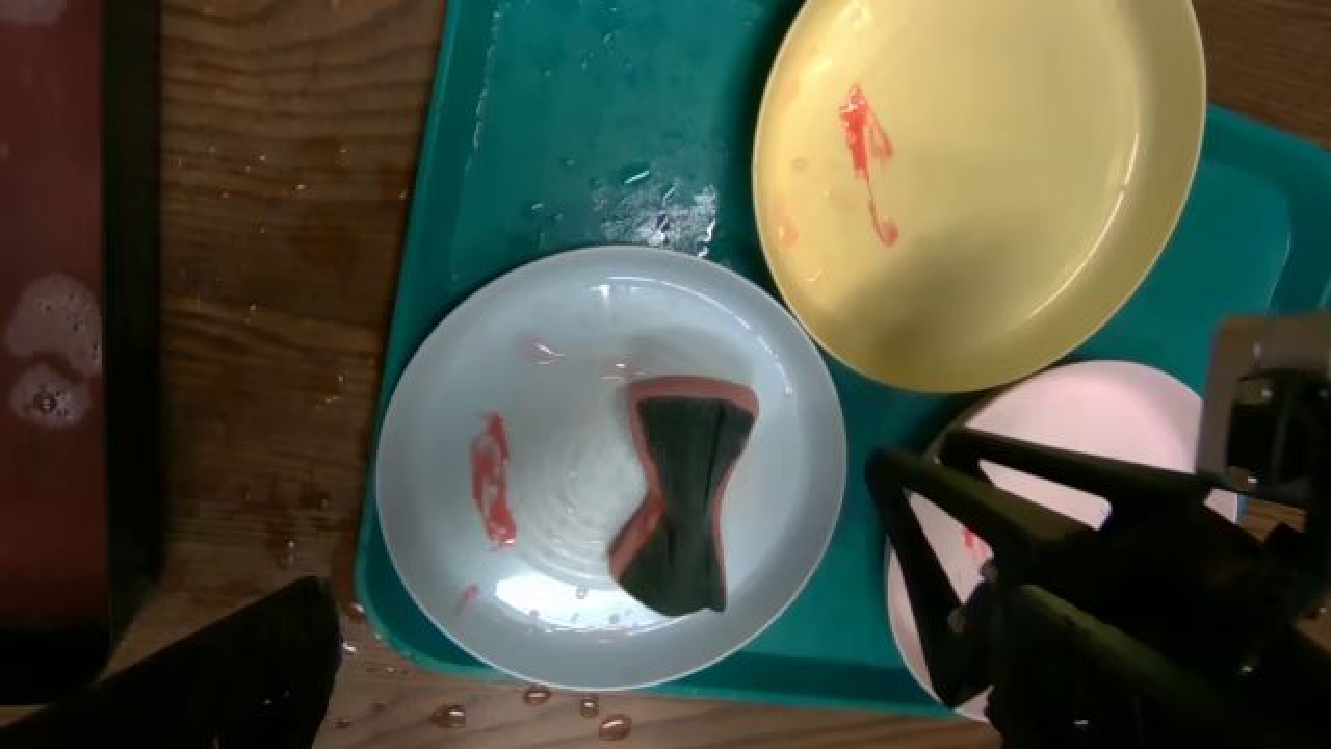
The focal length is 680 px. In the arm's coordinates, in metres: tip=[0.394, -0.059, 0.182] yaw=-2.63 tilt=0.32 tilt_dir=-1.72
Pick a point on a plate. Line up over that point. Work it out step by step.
Plate: pixel (608, 315)
Spot straight below the gripper: (575, 369)
Error right in the picture ≈ 0.014 m
Error up in the picture ≈ 0.022 m
Picture right, in the arm's axes = (cos(yaw), sin(yaw)) = (cos(-2.63), sin(-2.63)) = (-0.872, -0.490)
Picture up, in the arm's axes = (-sin(yaw), cos(yaw)) = (0.490, -0.872)
Move = error right · picture right + error up · picture up = 0.014 · (-0.872, -0.490) + 0.022 · (0.490, -0.872) = (-0.001, -0.026) m
Target = tip + move = (0.394, -0.059) + (-0.001, -0.026) = (0.393, -0.085) m
Length of the move = √((-0.001)² + (-0.026)²) = 0.026 m
Lined up already (within 0.02 m)? 0.026 ≥ 0.02, so no
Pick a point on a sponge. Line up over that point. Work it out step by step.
Sponge: pixel (691, 412)
Spot straight below the gripper: (575, 369)
Error right in the picture ≈ 0.042 m
Error up in the picture ≈ -0.013 m
Picture right, in the arm's axes = (cos(yaw), sin(yaw)) = (cos(-2.63), sin(-2.63)) = (-0.872, -0.490)
Picture up, in the arm's axes = (-sin(yaw), cos(yaw)) = (0.490, -0.872)
Move = error right · picture right + error up · picture up = 0.042 · (-0.872, -0.490) + (-0.013) · (0.490, -0.872) = (-0.043, -0.009) m
Target = tip + move = (0.394, -0.059) + (-0.043, -0.009) = (0.351, -0.068) m
Length of the move = √((-0.043)² + (-0.009)²) = 0.044 m
Lined up already (within 0.02 m)? 0.044 ≥ 0.02, so no
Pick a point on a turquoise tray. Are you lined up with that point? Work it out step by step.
Turquoise tray: pixel (593, 113)
Spot straight below the gripper: (575, 369)
Error right in the picture ≈ 0.009 m
Error up in the picture ≈ 0.097 m
Picture right, in the arm's axes = (cos(yaw), sin(yaw)) = (cos(-2.63), sin(-2.63)) = (-0.872, -0.490)
Picture up, in the arm's axes = (-sin(yaw), cos(yaw)) = (0.490, -0.872)
Move = error right · picture right + error up · picture up = 0.009 · (-0.872, -0.490) + 0.097 · (0.490, -0.872) = (0.040, -0.089) m
Target = tip + move = (0.394, -0.059) + (0.040, -0.089) = (0.434, -0.148) m
Length of the move = √(0.040² + (-0.089)²) = 0.098 m
Lined up (within 0.02 m)? 0.098 ≥ 0.02, so no
